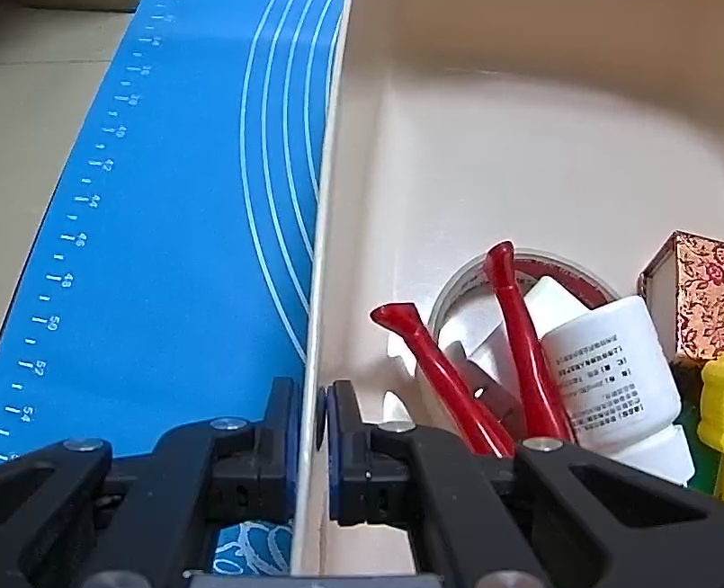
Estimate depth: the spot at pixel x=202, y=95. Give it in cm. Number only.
30.6

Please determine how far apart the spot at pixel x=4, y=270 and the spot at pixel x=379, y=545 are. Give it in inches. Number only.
28.3

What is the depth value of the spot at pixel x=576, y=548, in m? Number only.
0.073

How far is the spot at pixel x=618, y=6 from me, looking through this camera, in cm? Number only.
27.9

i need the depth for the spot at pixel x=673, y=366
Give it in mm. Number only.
222

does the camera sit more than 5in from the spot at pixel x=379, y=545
Yes

